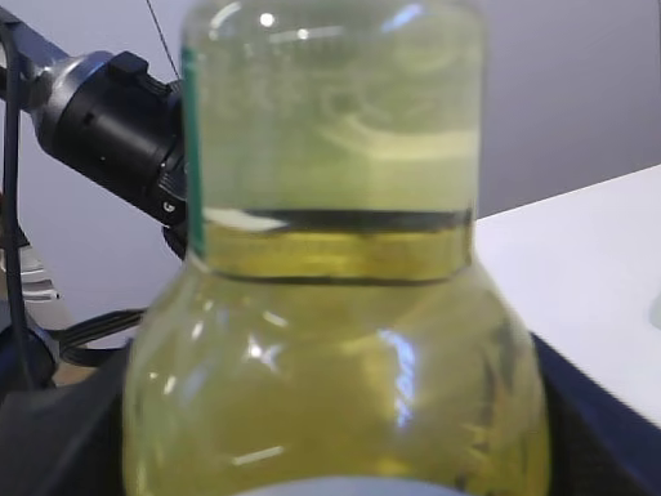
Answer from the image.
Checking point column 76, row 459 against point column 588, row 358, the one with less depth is point column 76, row 459.
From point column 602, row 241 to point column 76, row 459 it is 0.700m.
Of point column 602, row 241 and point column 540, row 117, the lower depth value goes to point column 602, row 241.
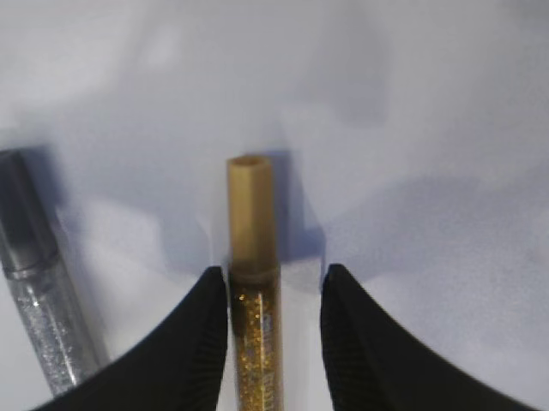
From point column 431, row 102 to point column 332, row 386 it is 0.076m.
